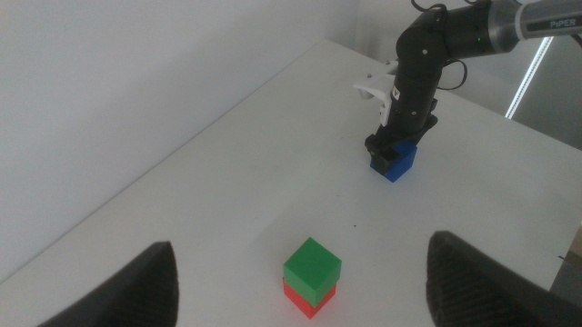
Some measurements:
[request] Measured side to side, is the green cube larger than 3 cm? Reply YES or NO.
[reply] YES
